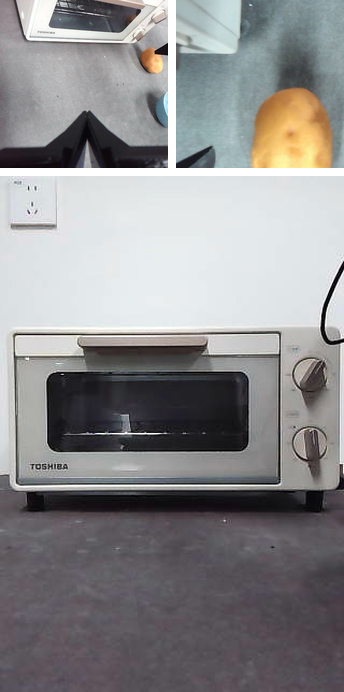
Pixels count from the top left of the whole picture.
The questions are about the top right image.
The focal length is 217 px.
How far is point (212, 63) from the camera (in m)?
0.21
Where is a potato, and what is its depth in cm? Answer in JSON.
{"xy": [293, 147], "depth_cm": 14.8}
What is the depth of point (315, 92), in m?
0.20
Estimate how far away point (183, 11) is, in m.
0.10
